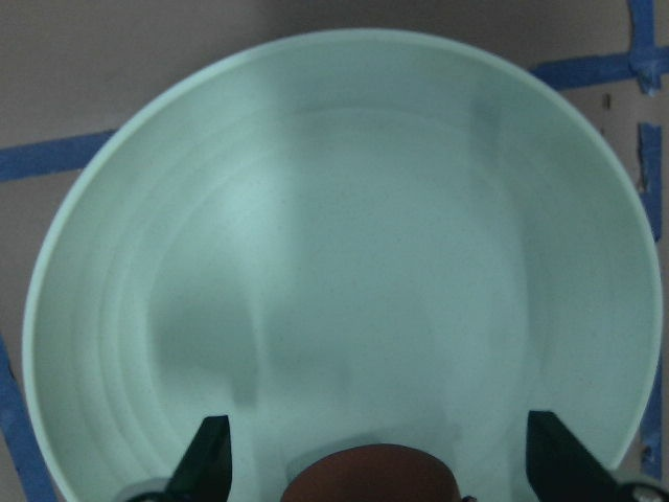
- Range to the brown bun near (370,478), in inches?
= 6.6
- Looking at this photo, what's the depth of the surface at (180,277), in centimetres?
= 15.9
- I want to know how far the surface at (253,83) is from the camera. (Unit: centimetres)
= 13.5
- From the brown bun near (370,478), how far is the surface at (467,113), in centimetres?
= 12.6
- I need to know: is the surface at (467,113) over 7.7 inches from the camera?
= nope
